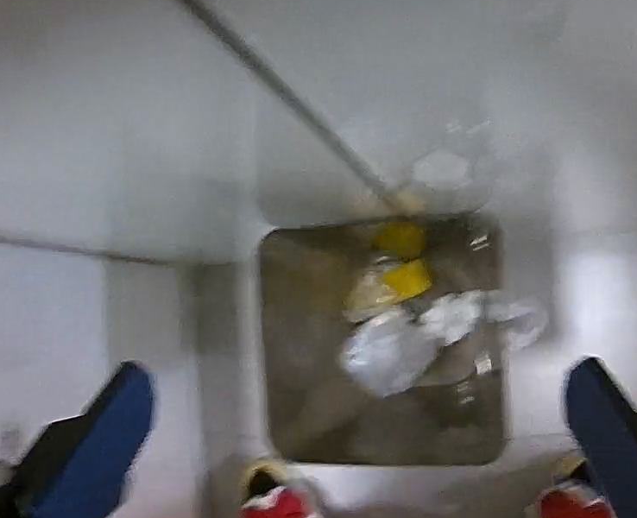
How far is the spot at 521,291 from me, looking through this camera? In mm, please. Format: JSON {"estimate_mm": 688}
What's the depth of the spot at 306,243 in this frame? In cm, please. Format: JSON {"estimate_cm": 42.9}
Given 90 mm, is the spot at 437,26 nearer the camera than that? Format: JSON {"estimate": false}
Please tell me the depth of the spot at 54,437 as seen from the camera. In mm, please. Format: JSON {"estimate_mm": 83}
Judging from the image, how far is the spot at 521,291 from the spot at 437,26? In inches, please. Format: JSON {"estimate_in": 24.7}
